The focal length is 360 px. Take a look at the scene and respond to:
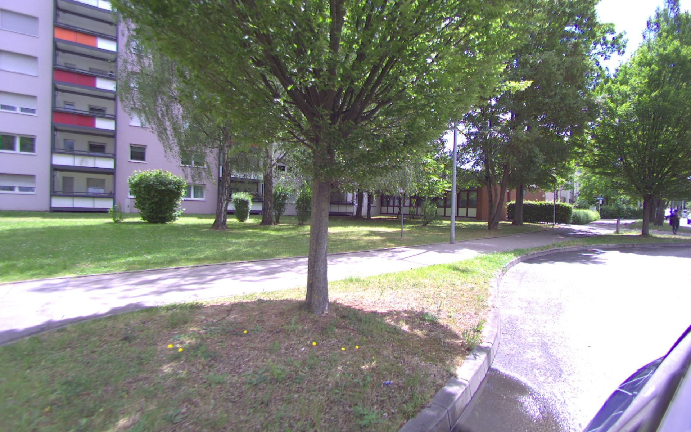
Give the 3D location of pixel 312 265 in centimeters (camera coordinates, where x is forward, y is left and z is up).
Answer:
(839, 65, -120)

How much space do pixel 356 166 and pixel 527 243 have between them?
1243 cm

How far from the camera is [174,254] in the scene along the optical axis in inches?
359

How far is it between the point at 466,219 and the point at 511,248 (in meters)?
18.7

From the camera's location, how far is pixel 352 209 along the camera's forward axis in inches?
1471

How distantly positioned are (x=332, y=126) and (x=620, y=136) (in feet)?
63.3

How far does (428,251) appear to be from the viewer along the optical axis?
439 inches

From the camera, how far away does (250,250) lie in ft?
33.5

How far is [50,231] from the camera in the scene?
13.5m

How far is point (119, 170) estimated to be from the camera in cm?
2781

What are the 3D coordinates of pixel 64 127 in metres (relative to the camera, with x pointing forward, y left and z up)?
(24.89, 19.23, 5.66)

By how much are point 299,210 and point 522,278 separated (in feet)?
48.8

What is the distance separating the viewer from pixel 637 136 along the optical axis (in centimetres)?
1775

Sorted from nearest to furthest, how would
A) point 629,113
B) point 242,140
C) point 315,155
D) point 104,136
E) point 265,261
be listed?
point 315,155
point 242,140
point 265,261
point 629,113
point 104,136

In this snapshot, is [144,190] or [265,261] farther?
[144,190]

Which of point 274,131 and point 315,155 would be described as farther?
point 274,131

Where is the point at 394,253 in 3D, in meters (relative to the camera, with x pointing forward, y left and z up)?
(10.57, -1.61, -1.18)

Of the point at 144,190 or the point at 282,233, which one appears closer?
the point at 282,233

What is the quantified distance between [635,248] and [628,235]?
186 inches

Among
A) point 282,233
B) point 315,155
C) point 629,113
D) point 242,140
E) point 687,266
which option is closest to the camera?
point 315,155

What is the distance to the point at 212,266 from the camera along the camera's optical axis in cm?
790

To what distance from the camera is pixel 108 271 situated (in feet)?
23.2

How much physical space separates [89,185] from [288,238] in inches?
922
